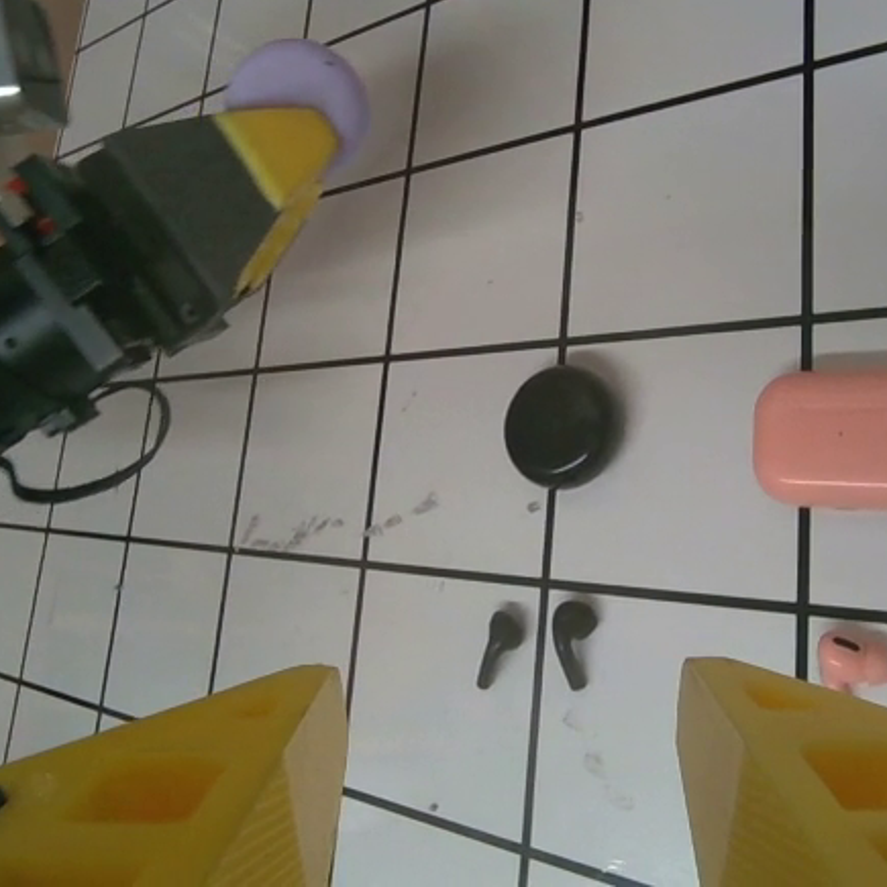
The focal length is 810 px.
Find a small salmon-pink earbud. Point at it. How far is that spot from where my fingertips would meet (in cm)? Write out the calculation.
Where the fingertips would meet: at (510, 703), depth ≈ 9.3 cm
Small salmon-pink earbud: at (853, 657), depth ≈ 24.4 cm
Ahead = object depth - fingertip depth = 24.4 - 9.3 = 15.1 cm
Right of the fingertips ≈ 10.8 cm
Down from the fingertips ≈ 4.2 cm
Total distance = sqrt(ahead^2 + right^2 + down^2) = sqrt(15.1^2 + 10.8^2 + 4.2^2) = 19.0 cm
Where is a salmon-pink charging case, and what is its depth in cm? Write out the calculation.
Position in the image: (849, 439)
Edge pixels: (856, 372), (856, 508)
Apparent size = 508 - 372 = 136 px
True size ≈ 4.3 cm
Distance from the camera = focal length * true size / apparent size = 810 * 4.3 / 136 = 25.6 cm
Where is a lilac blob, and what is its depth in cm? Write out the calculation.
Position in the image: (296, 72)
Edge pixels: (247, 59), (365, 132)
Apparent size = sqrt((365 - 247)^2 + (132 - 59)^2) = 139 px
True size ≈ 4.5 cm
Distance from the camera = focal length * true size / apparent size = 810 * 4.5 / 139 = 26.2 cm
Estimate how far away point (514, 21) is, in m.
0.40
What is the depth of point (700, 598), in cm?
28.6
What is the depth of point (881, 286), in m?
0.27
